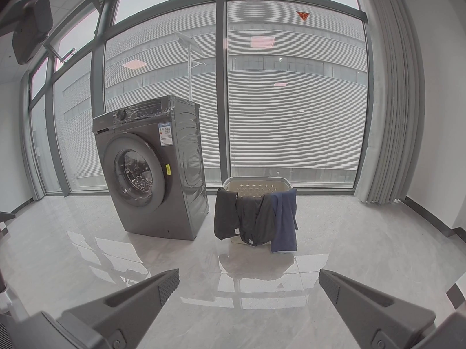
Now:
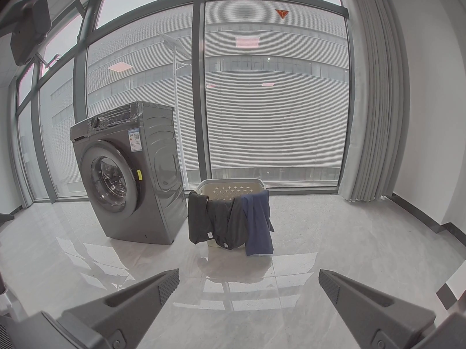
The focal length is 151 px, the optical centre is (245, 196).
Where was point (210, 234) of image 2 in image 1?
[237, 230]
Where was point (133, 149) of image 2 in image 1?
[162, 143]
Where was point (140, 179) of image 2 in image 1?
[169, 173]
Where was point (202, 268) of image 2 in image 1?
[227, 264]
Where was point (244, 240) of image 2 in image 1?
[271, 237]
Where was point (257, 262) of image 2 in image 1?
[281, 258]
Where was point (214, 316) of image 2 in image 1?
[243, 311]
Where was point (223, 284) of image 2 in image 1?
[250, 279]
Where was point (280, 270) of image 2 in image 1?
[304, 267]
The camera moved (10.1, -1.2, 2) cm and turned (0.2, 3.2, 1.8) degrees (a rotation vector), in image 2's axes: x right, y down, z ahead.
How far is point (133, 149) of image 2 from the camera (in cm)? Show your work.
Match in image 1: (162, 143)
Lens distortion: too large to triangulate
Depth ≈ 60.9 cm
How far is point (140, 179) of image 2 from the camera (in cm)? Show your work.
Match in image 1: (169, 173)
Lens distortion: too large to triangulate
Depth ≈ 67.5 cm
